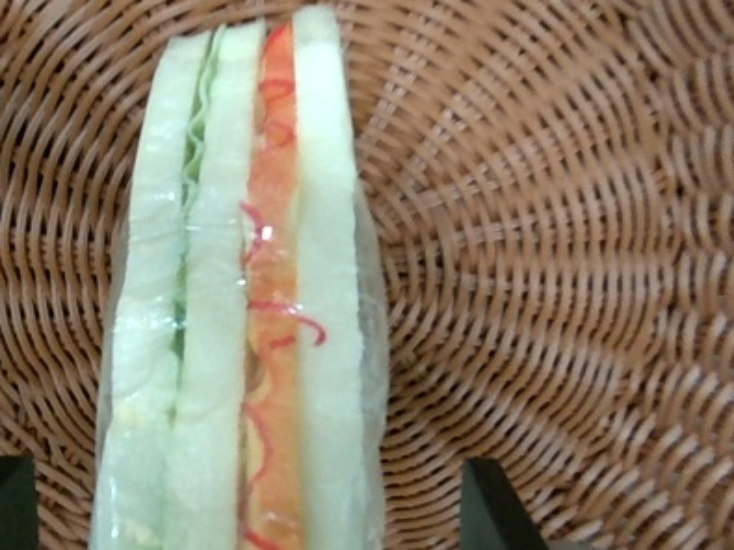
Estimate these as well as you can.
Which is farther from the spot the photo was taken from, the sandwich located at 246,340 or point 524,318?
Point 524,318.
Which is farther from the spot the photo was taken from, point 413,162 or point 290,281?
Point 413,162.
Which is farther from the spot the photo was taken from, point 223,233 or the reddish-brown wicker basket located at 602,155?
The reddish-brown wicker basket located at 602,155.
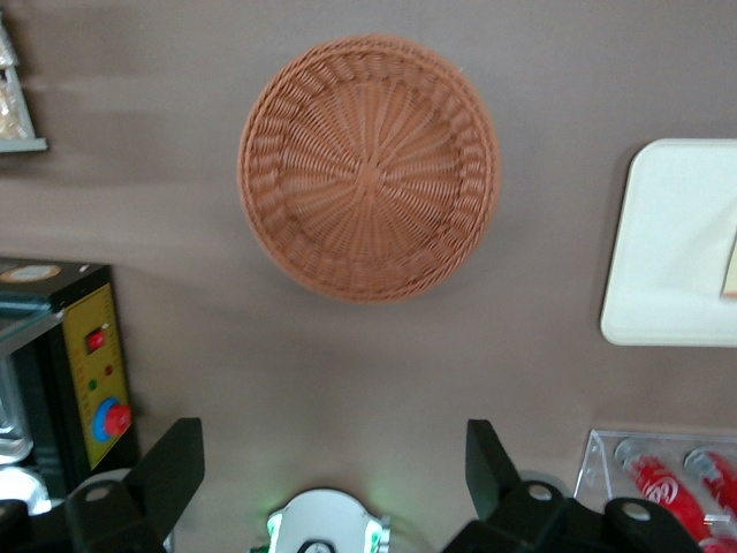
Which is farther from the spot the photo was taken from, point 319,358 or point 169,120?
Point 319,358.
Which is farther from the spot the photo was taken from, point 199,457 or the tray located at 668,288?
The tray located at 668,288.
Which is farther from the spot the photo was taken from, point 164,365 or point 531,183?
Point 164,365.
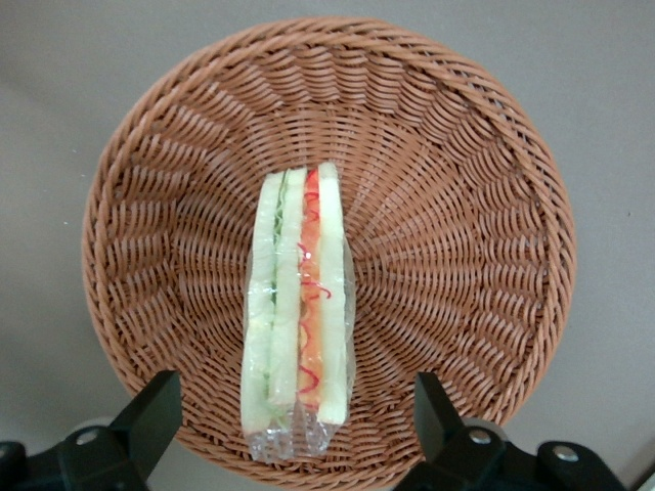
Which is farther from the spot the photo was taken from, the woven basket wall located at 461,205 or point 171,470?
Point 171,470.
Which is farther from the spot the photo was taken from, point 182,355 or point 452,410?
Point 182,355.
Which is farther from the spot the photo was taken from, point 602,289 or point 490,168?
Point 602,289.
